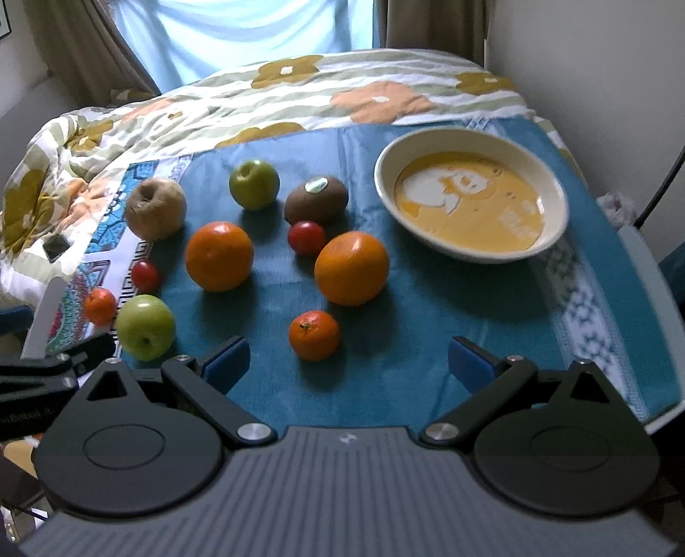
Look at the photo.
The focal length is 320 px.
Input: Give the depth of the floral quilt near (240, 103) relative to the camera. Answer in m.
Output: 0.951 m
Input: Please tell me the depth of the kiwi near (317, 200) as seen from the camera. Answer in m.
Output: 0.290 m
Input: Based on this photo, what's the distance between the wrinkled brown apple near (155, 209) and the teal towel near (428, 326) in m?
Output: 0.284 m
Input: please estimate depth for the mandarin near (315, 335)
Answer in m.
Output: 0.217 m
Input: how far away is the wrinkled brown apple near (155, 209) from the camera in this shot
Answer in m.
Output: 0.283 m
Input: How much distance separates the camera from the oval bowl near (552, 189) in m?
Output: 0.283 m
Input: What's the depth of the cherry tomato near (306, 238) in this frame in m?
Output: 0.278 m
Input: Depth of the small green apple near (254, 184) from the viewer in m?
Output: 0.306 m
